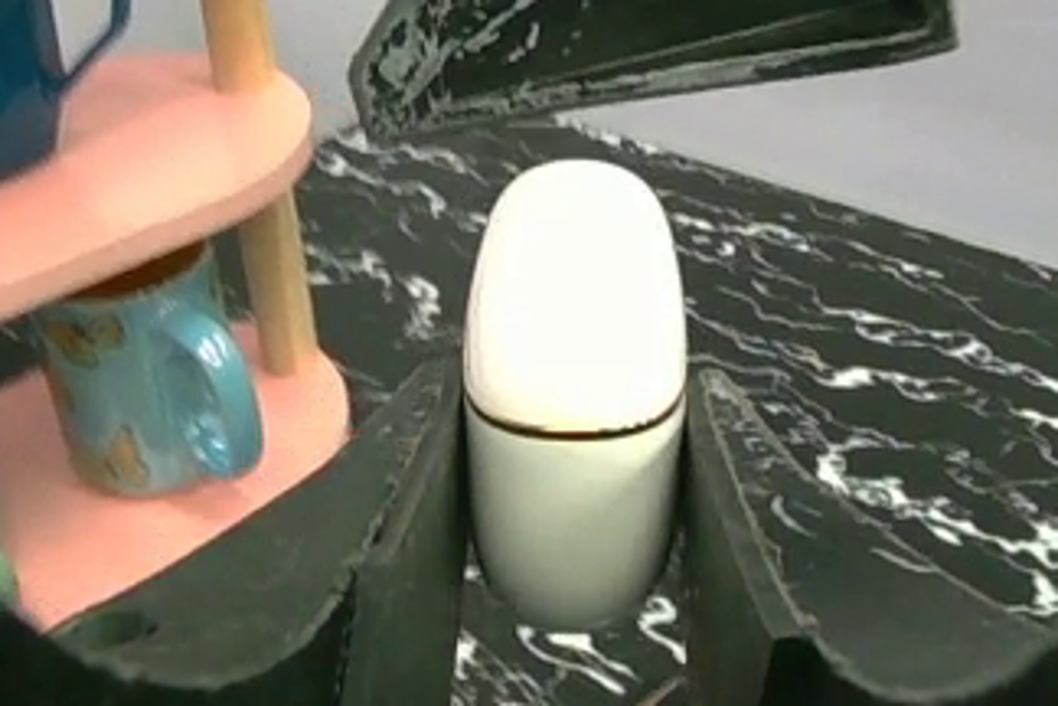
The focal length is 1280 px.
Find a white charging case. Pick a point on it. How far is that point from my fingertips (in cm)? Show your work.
Where the fingertips would meet: pixel (569, 396), depth ≈ 14.9 cm
White charging case: pixel (576, 335), depth ≈ 12.2 cm
Forward = object depth - fingertip depth = 12.2 - 14.9 = -2.7 cm
Right of the fingertips ≈ 0.1 cm
Down from the fingertips ≈ -0.9 cm
Distance = sqrt(forward^2 + right^2 + down^2) = sqrt((-2.7)^2 + 0.1^2 + (-0.9)^2) = 2.8 cm
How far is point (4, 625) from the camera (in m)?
0.035
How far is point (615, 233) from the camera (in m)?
0.131
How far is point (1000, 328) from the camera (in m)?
0.769
